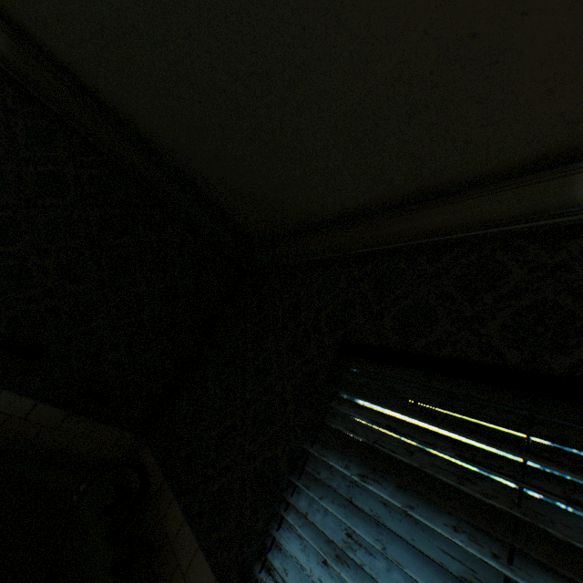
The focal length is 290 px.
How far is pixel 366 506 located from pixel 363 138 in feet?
5.31

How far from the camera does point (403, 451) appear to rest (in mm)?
1104

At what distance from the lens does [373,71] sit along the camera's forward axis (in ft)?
3.94

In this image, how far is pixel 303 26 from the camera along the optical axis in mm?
1178

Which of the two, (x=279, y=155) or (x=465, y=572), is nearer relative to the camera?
(x=465, y=572)

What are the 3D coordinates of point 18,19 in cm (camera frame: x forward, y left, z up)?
(185, 174, 173)

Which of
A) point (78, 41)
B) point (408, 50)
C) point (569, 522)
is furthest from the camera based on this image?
point (78, 41)

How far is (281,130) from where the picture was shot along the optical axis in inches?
65.4

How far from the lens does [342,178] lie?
69.0 inches

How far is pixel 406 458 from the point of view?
107cm

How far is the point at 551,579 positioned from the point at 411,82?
63.8 inches

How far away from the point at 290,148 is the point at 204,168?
89cm

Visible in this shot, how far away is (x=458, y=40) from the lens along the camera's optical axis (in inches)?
39.5

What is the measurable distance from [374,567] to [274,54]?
204 centimetres

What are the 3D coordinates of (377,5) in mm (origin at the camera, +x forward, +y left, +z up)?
(1021, -301, 1003)

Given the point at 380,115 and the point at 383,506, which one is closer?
the point at 383,506

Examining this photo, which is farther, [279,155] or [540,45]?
[279,155]

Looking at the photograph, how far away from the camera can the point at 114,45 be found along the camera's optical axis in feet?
5.52

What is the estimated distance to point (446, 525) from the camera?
2.94 ft

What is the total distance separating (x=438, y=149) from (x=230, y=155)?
1339 mm

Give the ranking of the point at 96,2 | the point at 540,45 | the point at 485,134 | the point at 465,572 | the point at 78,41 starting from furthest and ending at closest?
the point at 78,41, the point at 96,2, the point at 485,134, the point at 540,45, the point at 465,572

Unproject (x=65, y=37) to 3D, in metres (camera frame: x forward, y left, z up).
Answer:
(1.81, 1.40, 1.57)

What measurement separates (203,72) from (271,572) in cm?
238
